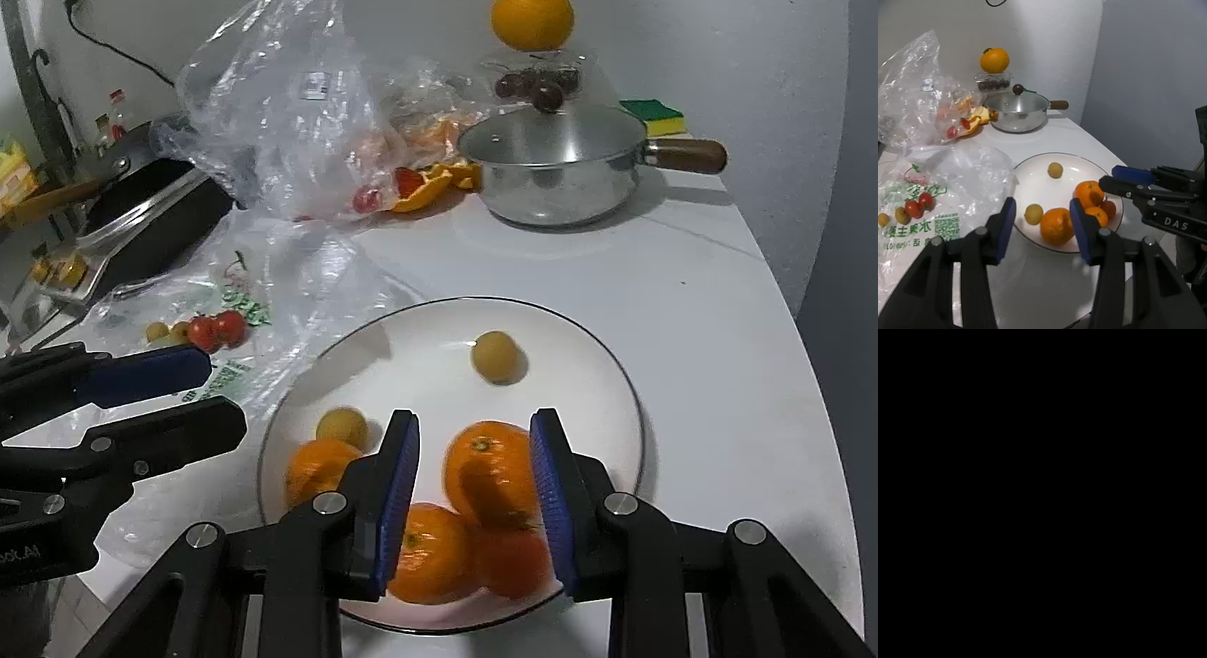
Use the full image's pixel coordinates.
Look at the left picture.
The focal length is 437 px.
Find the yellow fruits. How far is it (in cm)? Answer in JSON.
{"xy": [340, 425], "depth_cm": 20.4}
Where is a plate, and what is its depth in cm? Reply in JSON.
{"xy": [410, 354], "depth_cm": 25.3}
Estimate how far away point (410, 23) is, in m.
0.536
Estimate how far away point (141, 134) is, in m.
0.500
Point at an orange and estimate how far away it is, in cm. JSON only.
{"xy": [492, 474], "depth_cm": 15.0}
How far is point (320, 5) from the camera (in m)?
0.335
